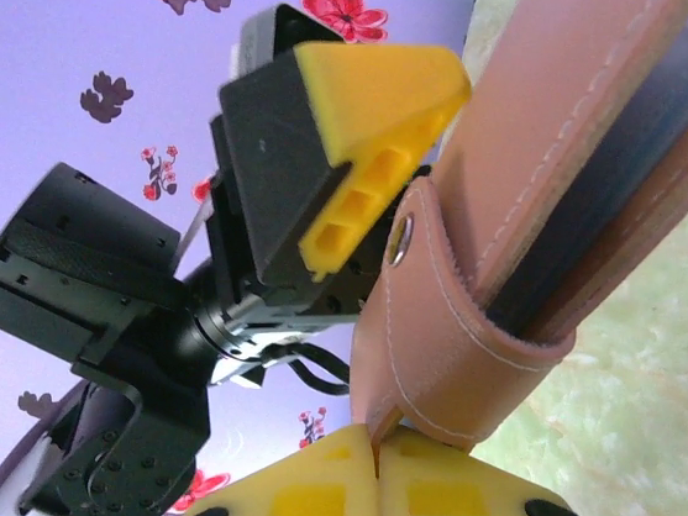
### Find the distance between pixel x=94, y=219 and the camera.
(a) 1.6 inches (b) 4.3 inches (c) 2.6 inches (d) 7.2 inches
d

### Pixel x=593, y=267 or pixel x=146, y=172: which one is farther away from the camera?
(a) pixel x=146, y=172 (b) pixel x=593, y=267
a

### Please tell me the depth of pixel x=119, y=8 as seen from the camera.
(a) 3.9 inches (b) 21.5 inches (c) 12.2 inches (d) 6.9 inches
b

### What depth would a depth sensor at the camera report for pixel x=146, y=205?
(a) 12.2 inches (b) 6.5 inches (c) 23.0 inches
c

